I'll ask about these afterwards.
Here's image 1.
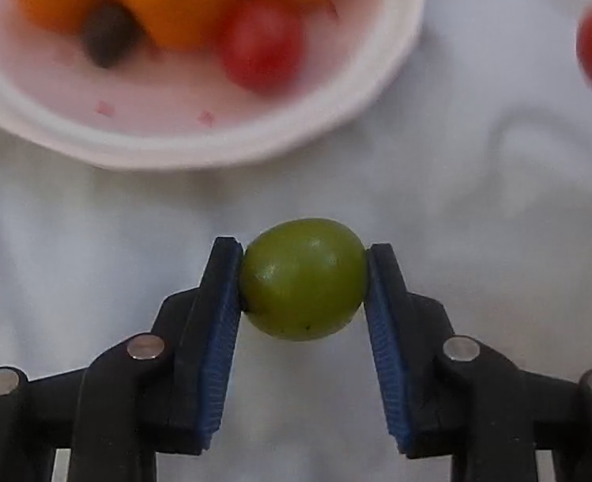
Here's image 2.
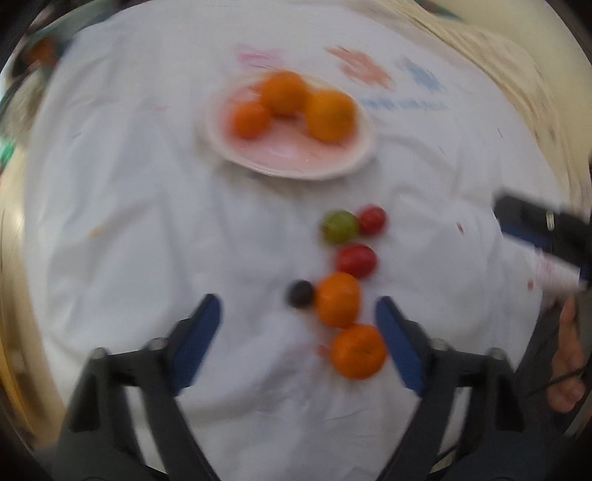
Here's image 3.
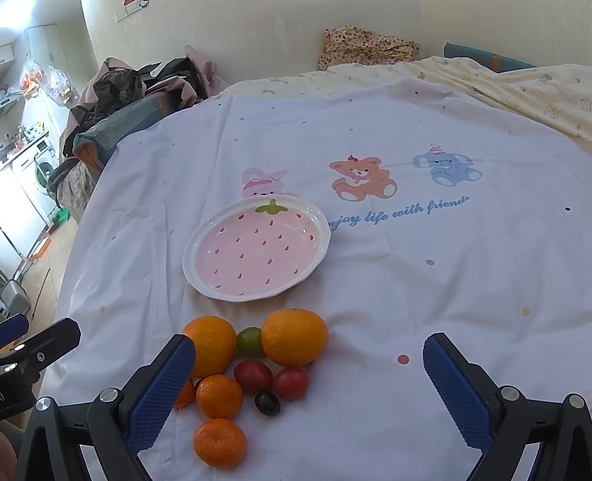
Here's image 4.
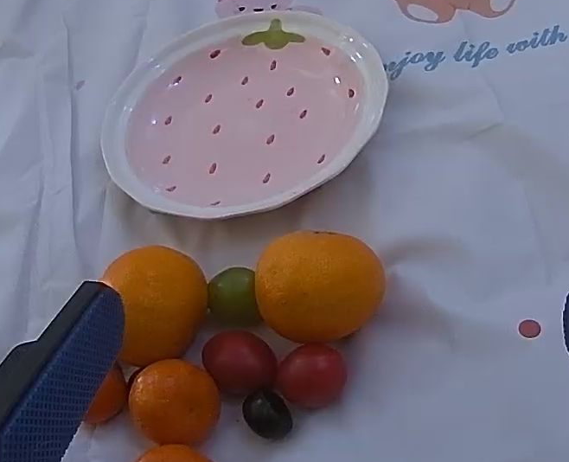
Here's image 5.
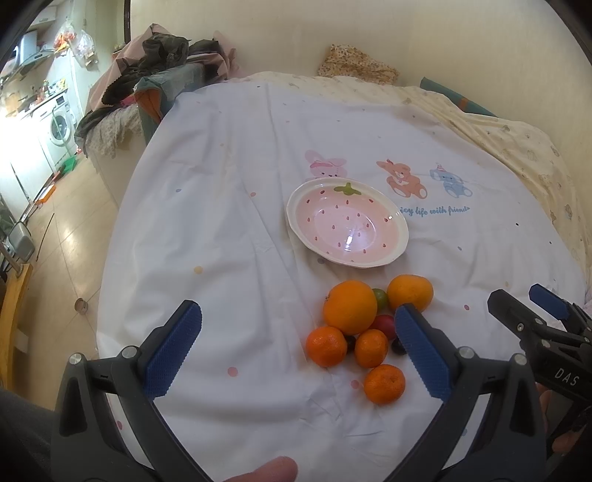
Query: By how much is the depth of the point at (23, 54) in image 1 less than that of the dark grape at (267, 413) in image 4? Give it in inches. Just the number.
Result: 3.4
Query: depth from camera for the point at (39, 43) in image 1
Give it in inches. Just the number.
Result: 6.1
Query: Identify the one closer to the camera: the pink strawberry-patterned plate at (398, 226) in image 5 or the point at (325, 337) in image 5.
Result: point at (325, 337) in image 5
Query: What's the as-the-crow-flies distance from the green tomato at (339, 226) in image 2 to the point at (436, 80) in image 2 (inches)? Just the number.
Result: 18.9
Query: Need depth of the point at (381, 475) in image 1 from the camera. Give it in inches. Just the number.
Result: 5.9
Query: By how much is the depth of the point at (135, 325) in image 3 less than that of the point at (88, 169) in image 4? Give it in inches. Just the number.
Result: 2.9
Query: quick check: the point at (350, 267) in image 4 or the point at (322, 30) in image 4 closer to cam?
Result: point at (350, 267) in image 4
